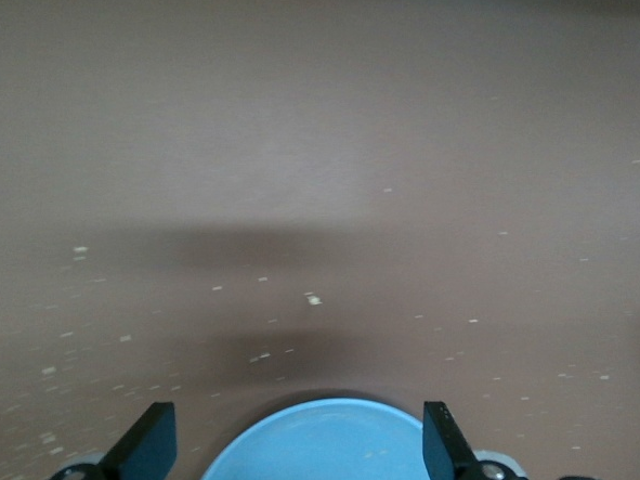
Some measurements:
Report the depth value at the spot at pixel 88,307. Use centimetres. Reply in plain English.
Relative to the camera, the spot at pixel 88,307 sits at a depth of 27.5 cm.

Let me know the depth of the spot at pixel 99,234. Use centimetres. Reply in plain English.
The estimated depth of the spot at pixel 99,234 from the camera is 27.2 cm.

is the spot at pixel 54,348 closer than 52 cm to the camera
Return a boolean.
true

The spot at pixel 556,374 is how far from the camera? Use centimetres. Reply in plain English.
The spot at pixel 556,374 has a depth from the camera of 33.0 cm.

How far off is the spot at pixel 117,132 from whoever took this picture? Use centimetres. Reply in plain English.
The camera sees the spot at pixel 117,132 at a depth of 26.8 cm.

